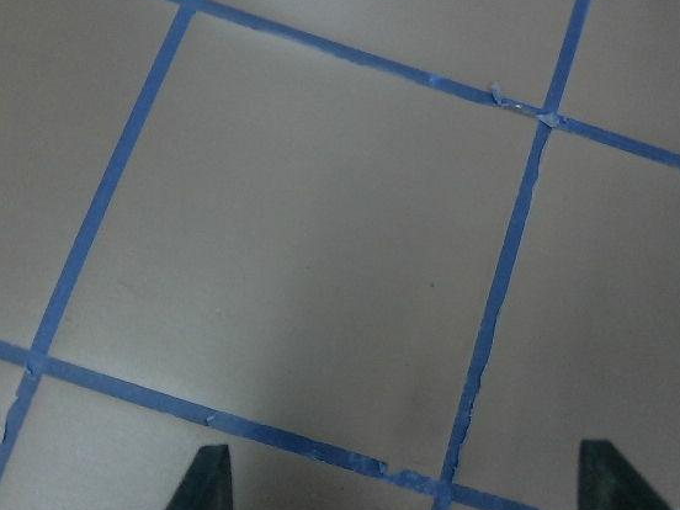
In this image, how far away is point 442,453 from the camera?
0.326m

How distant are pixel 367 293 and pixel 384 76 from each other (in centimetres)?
14.2

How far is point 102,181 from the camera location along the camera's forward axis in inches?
13.79

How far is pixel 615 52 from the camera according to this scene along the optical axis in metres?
0.377

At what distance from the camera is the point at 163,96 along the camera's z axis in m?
0.362

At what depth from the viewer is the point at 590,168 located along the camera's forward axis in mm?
361

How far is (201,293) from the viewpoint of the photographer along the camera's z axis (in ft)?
1.113

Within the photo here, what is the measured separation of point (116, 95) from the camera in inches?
14.20

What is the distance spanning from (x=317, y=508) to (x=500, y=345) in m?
0.140

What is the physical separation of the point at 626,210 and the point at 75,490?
36.4 centimetres

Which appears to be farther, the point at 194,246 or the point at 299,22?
the point at 299,22

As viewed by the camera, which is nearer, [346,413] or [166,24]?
[346,413]

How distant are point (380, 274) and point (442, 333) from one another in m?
0.051

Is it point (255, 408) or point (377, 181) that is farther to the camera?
point (377, 181)

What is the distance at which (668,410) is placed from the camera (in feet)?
1.096

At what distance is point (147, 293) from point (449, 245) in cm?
18.2

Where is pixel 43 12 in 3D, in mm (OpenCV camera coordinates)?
(-190, -156, 370)

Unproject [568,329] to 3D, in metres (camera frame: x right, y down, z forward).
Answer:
(0.138, 0.045, 0.341)

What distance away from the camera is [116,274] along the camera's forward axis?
0.340 meters

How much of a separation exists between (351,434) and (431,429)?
0.152 ft

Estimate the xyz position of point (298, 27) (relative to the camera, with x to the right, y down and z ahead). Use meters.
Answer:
(-0.027, -0.149, 0.374)
